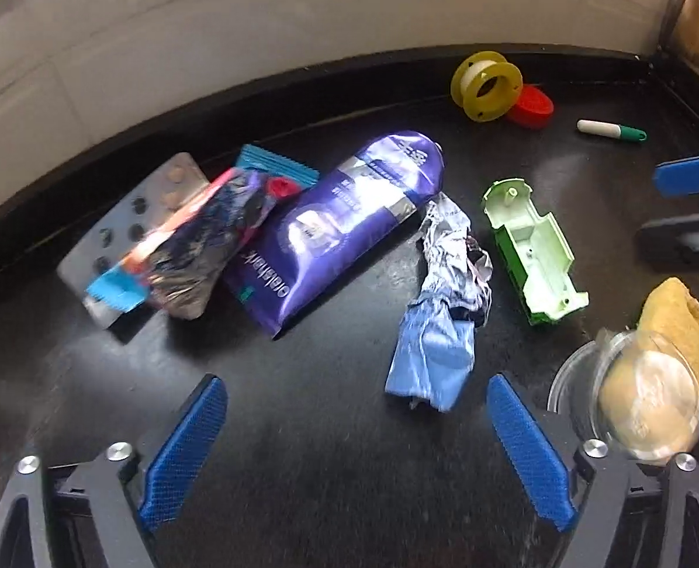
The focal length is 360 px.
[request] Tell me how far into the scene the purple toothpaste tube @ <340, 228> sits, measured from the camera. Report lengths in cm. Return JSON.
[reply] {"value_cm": 18.0}
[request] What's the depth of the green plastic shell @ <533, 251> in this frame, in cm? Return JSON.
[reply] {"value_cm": 17.7}
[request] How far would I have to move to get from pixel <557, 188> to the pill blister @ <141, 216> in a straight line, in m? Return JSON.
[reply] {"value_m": 0.276}
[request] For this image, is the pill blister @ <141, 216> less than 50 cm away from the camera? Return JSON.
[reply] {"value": true}
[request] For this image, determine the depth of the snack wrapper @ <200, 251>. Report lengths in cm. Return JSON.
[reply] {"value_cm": 14.7}
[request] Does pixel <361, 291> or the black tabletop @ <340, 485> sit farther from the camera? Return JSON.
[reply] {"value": "pixel <361, 291>"}
